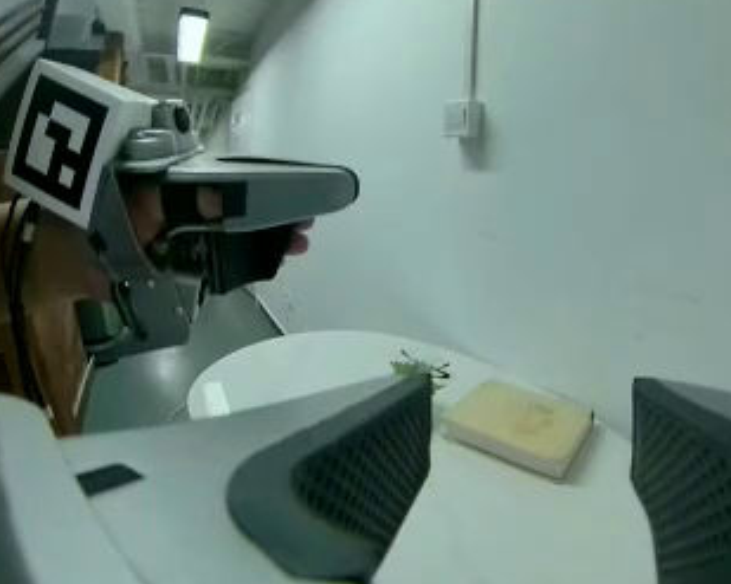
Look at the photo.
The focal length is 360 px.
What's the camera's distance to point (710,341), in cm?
Somewhere near 37.1 cm.
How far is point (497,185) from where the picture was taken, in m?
0.697 m or so.
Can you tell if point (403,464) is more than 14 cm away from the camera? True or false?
false
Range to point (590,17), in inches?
16.1 in, roughly.
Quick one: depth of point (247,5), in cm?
I'd say 256.9 cm.
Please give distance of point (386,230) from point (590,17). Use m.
Straight line: 0.848 m.
